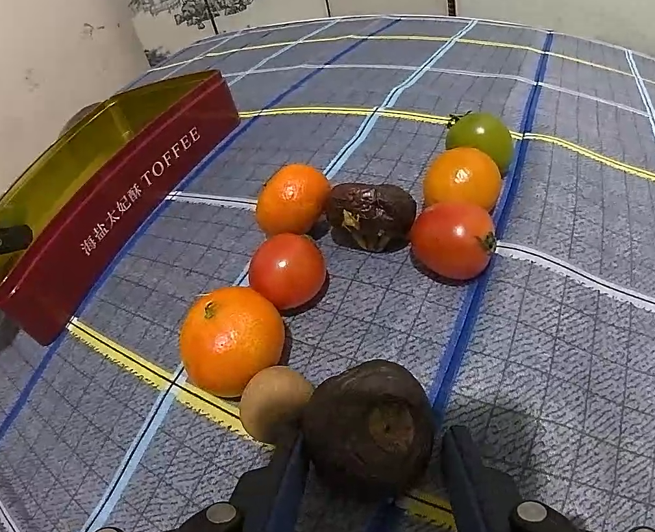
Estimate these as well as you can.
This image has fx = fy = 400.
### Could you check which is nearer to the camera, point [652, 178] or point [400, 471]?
point [400, 471]

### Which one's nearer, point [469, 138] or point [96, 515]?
point [96, 515]

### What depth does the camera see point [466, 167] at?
approx. 16.4 cm

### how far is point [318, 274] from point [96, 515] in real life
approx. 13.8 cm

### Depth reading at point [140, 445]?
approx. 14.0 cm

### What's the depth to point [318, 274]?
approx. 15.6 cm

